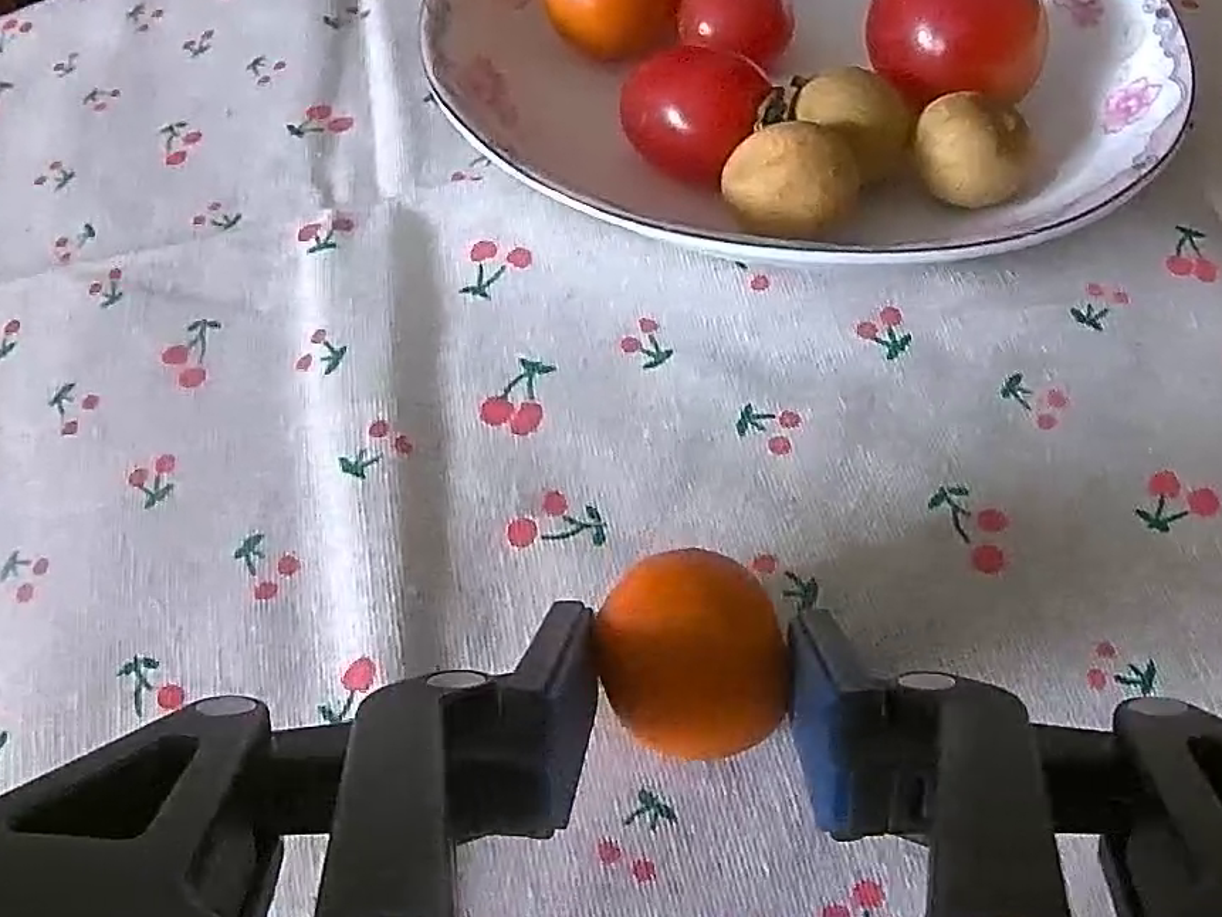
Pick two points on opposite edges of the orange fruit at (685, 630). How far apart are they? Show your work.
Real size ≈ 2.9 cm
Edge pixels: (671, 550), (709, 758)
Size in the image = √((709 - 671)² + (758 - 550)²) = 211 px
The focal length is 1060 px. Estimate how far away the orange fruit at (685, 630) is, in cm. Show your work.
Depth = focal length · real size / size in the image = 1060 · 2.9 / 211 = 14.6 cm
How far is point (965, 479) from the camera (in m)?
0.195
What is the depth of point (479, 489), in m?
0.194
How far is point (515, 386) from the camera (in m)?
0.208
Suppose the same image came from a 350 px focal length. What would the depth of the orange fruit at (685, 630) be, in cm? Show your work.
Depth = focal length · real size / size in the image = 350 · 2.9 / 211 = 4.8 cm
